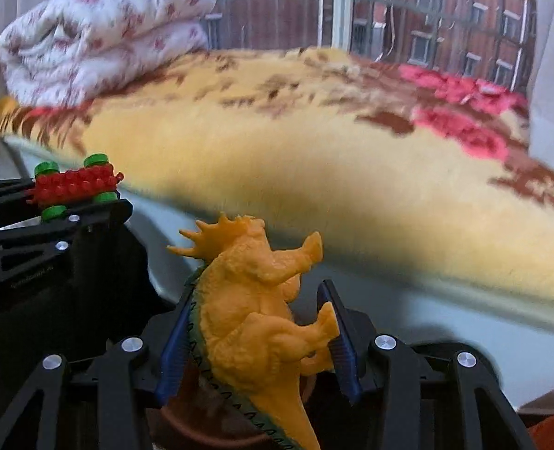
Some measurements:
The depth of the surface at 59,240 is 12.0 centimetres.
In the comparison between the surface at 224,372 and the surface at 310,14, the closer to the camera is the surface at 224,372.
The distance from the camera to the surface at 298,418 is 8.5 centimetres.
The distance from the camera to the surface at 56,65 is 44.7 centimetres.
Seen from the camera, the surface at 156,69 lies at a depth of 63.1 centimetres.
